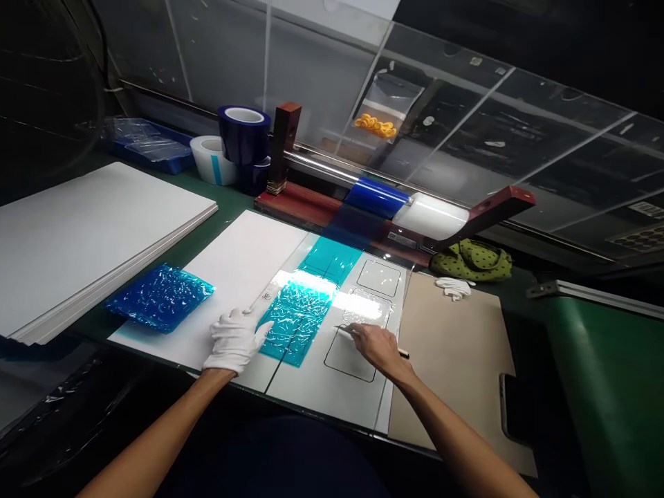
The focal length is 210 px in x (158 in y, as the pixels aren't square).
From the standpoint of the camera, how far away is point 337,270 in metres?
0.603

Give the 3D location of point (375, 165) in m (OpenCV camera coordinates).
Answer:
(0.122, -0.313, 0.618)

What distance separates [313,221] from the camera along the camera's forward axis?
0.616 m

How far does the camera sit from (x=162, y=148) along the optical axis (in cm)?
58.1

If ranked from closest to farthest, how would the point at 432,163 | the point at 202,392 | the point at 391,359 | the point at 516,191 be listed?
the point at 202,392
the point at 391,359
the point at 516,191
the point at 432,163

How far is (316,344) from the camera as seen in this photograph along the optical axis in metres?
0.467

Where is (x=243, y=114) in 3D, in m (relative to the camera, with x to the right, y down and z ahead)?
(-0.207, -0.418, 0.483)

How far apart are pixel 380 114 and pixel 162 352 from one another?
77.1 centimetres

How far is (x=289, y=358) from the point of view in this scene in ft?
1.418

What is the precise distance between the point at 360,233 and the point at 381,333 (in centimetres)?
32.2

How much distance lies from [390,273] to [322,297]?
0.237 m

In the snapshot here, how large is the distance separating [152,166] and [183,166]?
81 mm

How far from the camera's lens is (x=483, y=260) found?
736 mm

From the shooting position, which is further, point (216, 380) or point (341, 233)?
point (341, 233)

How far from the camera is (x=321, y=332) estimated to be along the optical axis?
48.3cm

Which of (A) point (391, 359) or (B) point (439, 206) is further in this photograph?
(B) point (439, 206)

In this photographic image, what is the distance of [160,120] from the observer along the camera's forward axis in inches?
25.77

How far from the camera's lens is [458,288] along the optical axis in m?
0.677

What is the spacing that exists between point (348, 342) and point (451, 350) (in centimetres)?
28.7

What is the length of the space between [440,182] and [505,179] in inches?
5.39

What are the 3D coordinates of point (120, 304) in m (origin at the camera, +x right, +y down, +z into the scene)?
(-0.387, 0.135, 0.359)

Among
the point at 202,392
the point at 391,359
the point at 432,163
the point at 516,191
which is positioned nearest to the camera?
the point at 202,392

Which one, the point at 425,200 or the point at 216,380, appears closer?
the point at 216,380
